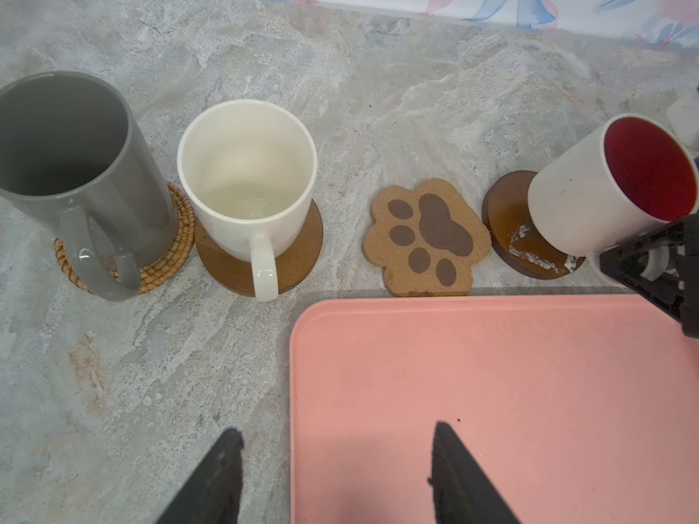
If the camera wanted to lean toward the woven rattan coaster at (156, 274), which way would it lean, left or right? Left
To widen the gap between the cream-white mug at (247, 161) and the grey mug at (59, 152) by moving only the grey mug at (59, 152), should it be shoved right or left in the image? Left
